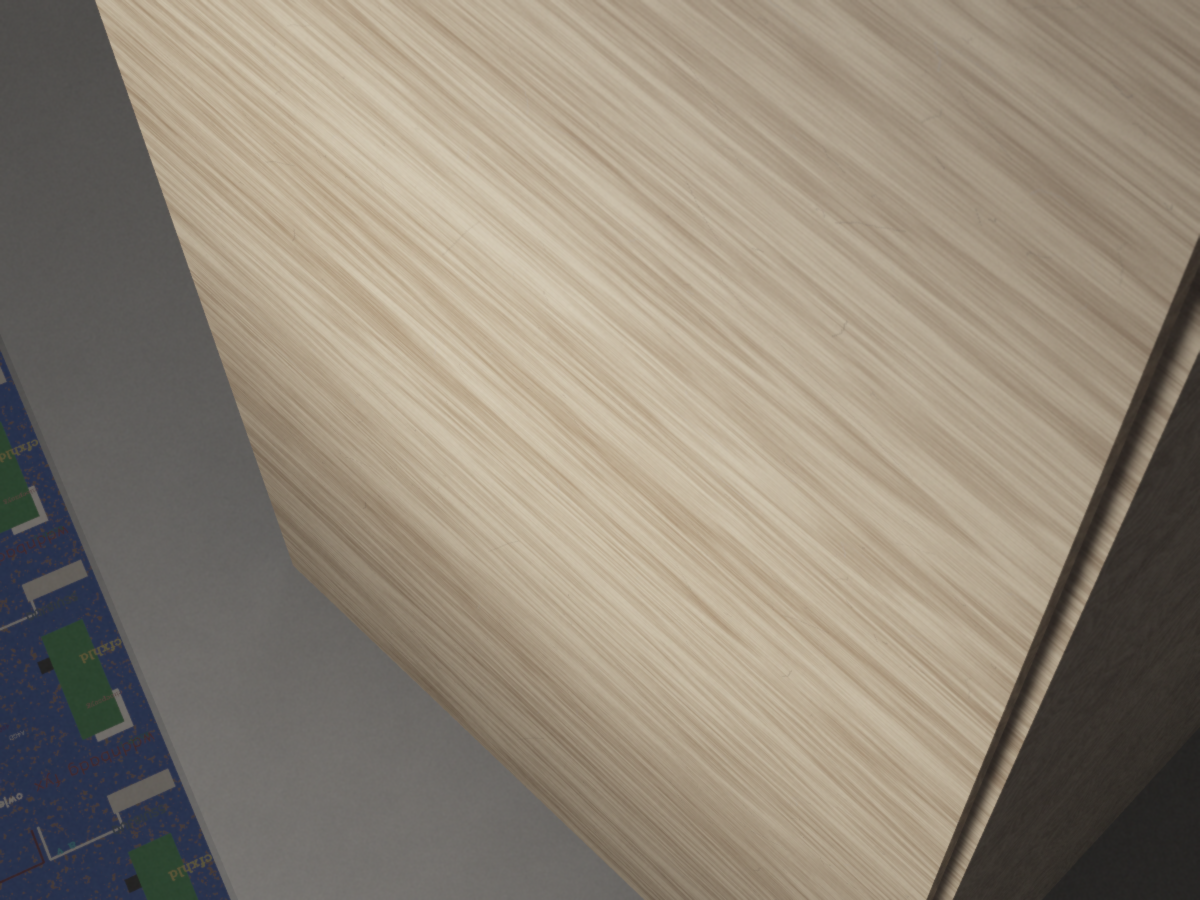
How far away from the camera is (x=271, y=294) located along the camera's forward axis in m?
0.526

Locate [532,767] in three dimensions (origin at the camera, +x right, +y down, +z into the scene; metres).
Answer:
(-0.019, 0.089, 0.674)

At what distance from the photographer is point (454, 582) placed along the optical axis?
0.588 metres

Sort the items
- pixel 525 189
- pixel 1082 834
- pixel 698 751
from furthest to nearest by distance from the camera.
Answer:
pixel 1082 834 → pixel 698 751 → pixel 525 189

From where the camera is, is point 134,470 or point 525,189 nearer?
point 525,189

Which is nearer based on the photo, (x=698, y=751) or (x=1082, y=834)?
(x=698, y=751)

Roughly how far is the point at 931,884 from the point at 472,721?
9.84 inches

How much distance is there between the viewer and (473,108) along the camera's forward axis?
1.185 ft

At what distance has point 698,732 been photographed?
0.515 m

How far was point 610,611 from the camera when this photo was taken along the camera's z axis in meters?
0.500

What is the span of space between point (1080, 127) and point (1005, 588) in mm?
109

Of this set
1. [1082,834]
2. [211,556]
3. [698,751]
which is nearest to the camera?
[698,751]

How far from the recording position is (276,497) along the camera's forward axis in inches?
26.72

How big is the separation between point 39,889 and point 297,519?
0.853m

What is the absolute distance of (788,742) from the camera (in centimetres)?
47.0

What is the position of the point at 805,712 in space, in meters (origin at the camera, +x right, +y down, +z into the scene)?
(0.038, 0.049, 0.448)

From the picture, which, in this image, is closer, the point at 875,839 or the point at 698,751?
the point at 875,839

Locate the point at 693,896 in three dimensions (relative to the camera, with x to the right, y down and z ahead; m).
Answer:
(0.025, 0.118, 0.634)

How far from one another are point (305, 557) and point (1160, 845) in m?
0.262

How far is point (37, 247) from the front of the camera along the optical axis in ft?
2.566

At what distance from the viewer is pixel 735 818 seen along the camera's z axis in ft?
1.780

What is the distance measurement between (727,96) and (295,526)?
410 millimetres

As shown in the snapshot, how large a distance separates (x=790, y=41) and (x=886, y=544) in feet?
0.350
